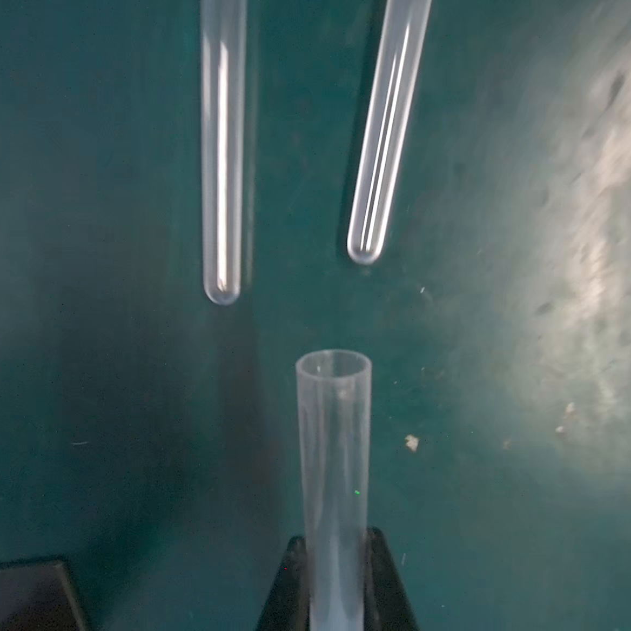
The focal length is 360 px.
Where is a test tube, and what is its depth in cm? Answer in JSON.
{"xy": [221, 276], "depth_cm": 15.9}
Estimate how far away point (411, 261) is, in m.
0.146
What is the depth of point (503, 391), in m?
0.150
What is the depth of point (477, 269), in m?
0.143
